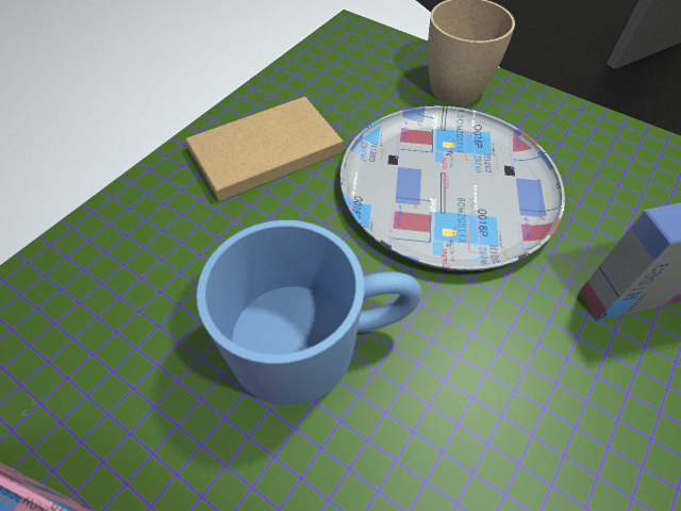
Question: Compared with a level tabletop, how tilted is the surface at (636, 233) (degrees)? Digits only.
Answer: 90

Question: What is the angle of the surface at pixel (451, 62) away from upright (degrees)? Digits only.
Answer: 6

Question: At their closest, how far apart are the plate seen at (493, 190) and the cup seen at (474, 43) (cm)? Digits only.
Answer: 1.4

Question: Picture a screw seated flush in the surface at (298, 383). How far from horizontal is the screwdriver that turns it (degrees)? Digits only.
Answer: 3

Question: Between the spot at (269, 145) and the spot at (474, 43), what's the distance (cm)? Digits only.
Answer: 15.1

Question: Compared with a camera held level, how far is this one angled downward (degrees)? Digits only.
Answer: 55

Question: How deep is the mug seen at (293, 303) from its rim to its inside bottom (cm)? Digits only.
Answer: 5.0

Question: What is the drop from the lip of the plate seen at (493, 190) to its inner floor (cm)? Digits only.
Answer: 0.9

